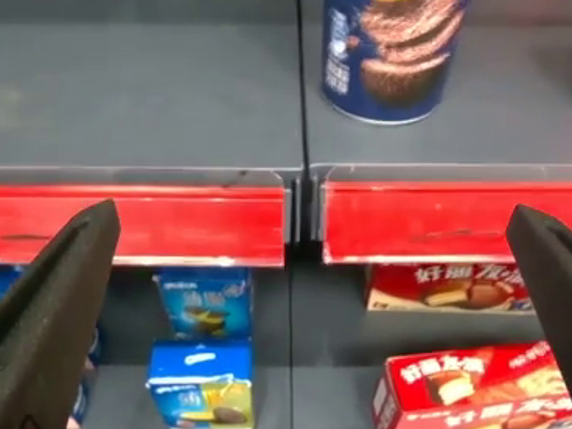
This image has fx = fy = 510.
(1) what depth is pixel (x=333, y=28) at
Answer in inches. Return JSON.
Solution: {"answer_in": 9.5}
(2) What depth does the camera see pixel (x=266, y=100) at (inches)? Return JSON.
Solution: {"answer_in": 11.1}
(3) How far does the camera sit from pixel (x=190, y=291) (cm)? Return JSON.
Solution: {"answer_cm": 54.5}
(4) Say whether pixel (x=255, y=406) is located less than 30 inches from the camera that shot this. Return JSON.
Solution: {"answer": true}
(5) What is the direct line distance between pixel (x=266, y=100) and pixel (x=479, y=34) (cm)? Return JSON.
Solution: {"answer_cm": 13.9}
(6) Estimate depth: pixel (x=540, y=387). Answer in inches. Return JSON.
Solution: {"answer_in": 18.5}
